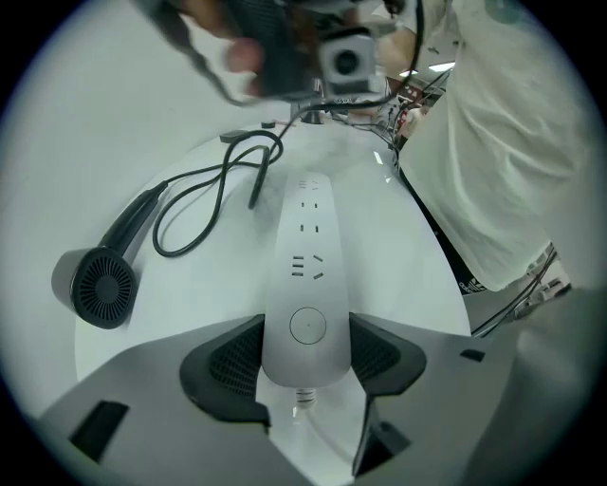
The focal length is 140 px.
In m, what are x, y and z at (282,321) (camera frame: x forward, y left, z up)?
(0.094, 0.016, -0.055)

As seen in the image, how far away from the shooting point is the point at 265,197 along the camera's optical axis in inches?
6.99

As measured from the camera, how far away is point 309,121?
450 mm

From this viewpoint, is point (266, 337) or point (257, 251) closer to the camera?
point (266, 337)

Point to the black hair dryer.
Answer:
[95, 284]

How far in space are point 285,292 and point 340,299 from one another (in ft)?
0.137

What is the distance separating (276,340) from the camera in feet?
0.284

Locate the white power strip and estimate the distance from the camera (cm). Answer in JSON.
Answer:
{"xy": [305, 248], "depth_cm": 11.9}

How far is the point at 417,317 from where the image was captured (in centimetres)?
10.8

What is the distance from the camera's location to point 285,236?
123mm

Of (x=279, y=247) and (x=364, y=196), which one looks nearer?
(x=279, y=247)

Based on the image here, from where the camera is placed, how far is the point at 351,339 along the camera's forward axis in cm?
9.0

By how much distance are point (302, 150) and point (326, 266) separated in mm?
269

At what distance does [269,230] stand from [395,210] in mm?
181

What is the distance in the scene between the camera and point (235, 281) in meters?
0.117

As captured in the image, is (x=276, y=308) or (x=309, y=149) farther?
(x=309, y=149)

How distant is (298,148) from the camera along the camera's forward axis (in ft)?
0.907

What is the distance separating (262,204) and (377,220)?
147 millimetres

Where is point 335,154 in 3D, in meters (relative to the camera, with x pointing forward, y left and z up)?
(0.276, -0.066, 0.194)
